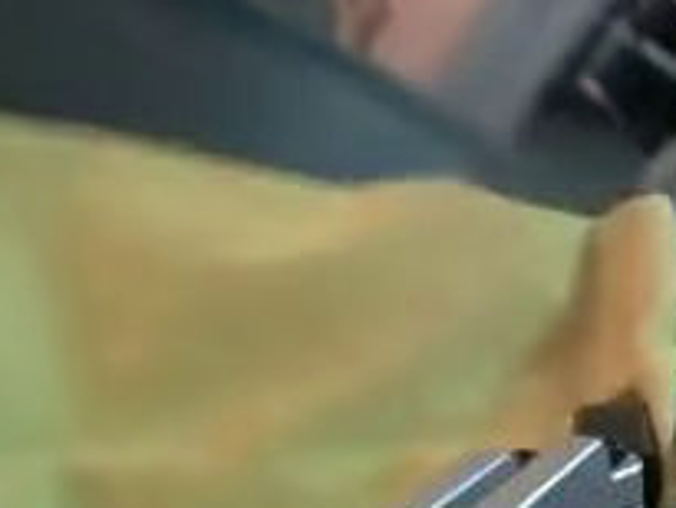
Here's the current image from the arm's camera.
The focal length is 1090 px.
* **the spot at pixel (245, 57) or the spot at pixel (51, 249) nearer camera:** The spot at pixel (51, 249).
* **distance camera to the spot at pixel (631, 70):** 3896 mm.
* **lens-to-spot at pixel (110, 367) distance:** 316 mm.
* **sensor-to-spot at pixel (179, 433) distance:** 309 mm.
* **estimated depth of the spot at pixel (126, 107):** 420 mm.
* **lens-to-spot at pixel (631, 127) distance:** 3929 mm.
